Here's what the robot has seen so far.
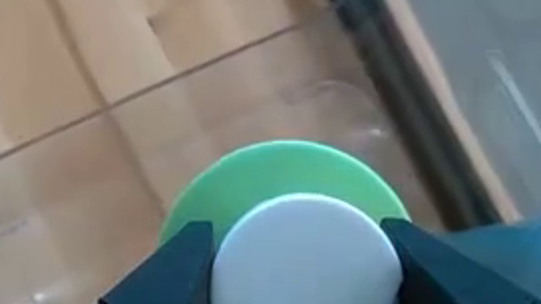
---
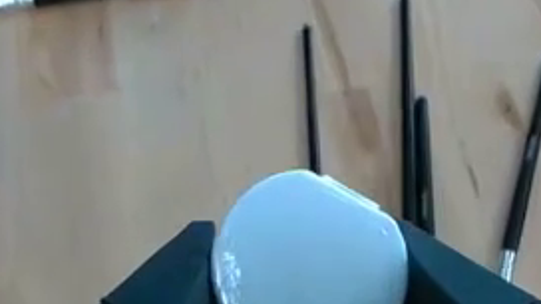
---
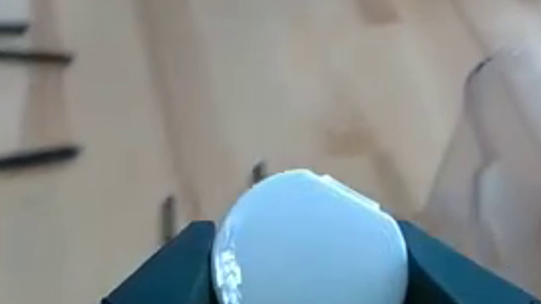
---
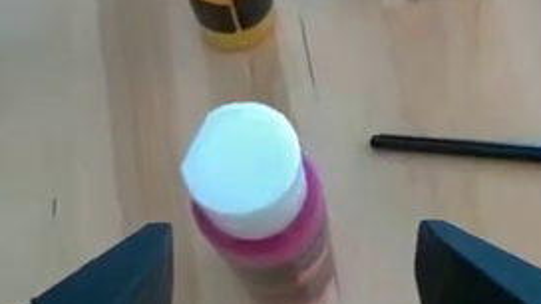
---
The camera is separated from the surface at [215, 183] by 140 millimeters.
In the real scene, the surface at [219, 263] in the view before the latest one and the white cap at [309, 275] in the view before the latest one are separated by 12 millimeters, point to point.
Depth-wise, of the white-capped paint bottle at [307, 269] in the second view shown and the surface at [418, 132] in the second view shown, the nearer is the white-capped paint bottle at [307, 269] in the second view shown.
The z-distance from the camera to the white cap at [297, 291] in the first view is 89 millimeters.
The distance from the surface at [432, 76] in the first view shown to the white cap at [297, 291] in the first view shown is 270 millimeters.
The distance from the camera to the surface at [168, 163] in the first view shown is 322 millimeters.
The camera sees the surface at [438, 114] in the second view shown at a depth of 289 millimeters.
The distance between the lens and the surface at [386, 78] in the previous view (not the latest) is 403 millimeters.
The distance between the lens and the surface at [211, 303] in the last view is 225 millimeters.
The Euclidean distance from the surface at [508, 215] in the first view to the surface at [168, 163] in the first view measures 176 millimeters.
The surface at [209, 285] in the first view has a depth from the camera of 89 millimeters.
